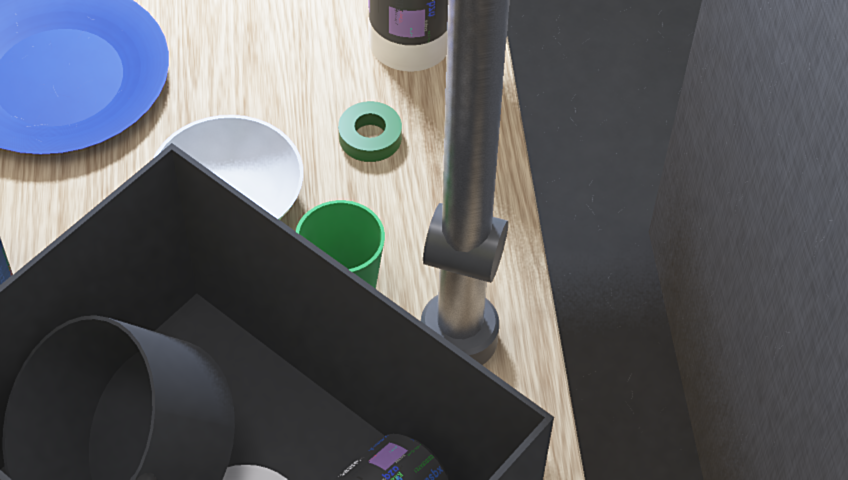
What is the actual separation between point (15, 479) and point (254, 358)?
25.9cm

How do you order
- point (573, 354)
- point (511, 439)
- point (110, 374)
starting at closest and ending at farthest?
1. point (511, 439)
2. point (110, 374)
3. point (573, 354)

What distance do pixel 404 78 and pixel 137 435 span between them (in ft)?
1.682

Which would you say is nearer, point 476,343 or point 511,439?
point 511,439

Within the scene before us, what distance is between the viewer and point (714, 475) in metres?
2.279

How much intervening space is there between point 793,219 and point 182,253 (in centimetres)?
74.8

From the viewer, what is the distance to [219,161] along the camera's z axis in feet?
5.224

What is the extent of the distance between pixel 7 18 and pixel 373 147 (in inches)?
16.75

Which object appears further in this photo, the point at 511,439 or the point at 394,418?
the point at 394,418

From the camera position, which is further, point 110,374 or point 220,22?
point 220,22

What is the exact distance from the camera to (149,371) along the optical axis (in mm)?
1232

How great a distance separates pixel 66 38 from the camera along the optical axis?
1.688 metres

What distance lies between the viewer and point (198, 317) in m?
1.491

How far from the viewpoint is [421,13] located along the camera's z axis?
160.7 cm

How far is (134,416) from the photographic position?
4.451ft

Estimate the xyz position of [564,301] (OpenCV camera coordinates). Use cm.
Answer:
(22.1, 9.7, 252.2)

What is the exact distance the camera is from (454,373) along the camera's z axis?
4.085 feet

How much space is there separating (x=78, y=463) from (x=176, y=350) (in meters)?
0.160

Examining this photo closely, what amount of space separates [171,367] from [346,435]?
8.78 inches

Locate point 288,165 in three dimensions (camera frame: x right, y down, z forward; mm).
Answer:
(-133, -73, 1569)

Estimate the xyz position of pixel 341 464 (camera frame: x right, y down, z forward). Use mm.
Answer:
(-72, 197, 1406)

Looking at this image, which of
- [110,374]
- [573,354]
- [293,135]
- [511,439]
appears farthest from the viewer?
[573,354]

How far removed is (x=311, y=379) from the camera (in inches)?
57.22
